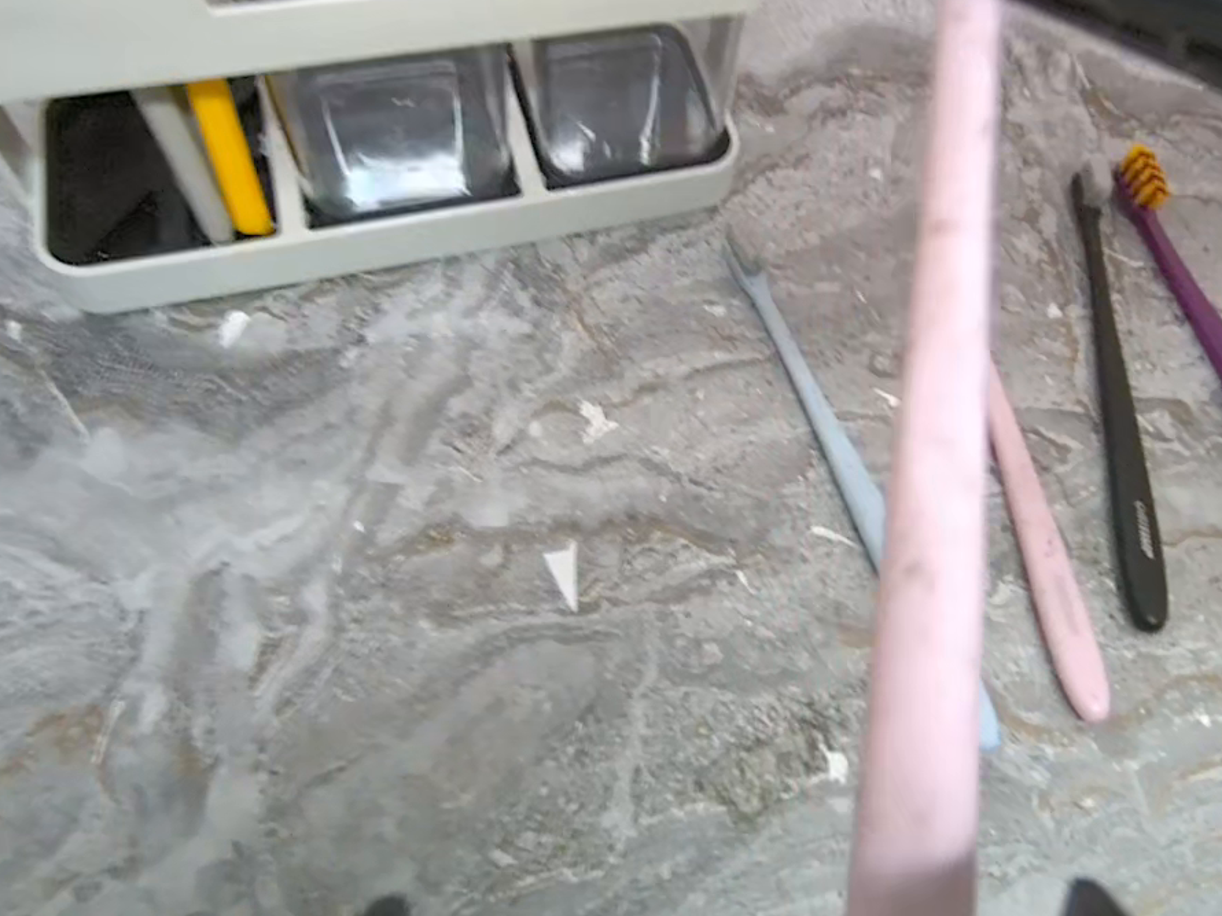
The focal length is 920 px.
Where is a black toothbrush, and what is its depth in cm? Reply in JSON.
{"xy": [1130, 482], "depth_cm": 31.1}
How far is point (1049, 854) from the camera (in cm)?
25.8
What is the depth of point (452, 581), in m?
0.267
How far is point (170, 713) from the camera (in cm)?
23.9
